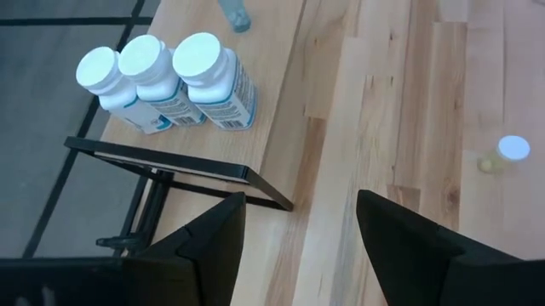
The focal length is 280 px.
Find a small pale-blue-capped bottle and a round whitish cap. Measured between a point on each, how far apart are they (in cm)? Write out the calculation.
Small pale-blue-capped bottle: pixel (239, 15), depth ≈ 29.2 cm
Round whitish cap: pixel (197, 56), depth ≈ 19.9 cm
Gap across the image ≈ 8.0 cm
Depth gap = 29.2 − 19.9 = 9.3 cm
Distance = √(gap across the image² + depth gap²) = √(8.0² + 9.3²) = 12.3 cm
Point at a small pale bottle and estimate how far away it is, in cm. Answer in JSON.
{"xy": [512, 152], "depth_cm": 27.7}
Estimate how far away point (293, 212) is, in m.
0.376
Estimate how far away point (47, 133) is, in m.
1.631
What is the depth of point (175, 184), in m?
0.440
